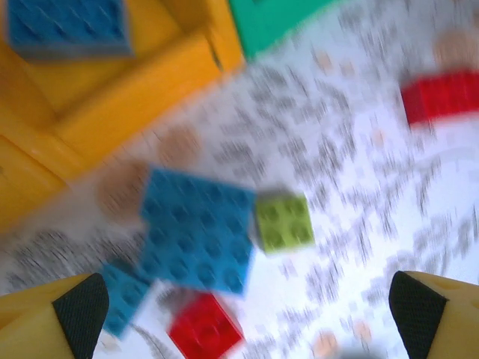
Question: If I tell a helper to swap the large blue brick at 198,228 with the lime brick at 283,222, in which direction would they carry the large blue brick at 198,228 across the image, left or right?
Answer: right

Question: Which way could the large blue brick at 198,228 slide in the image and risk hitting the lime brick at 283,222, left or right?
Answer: right

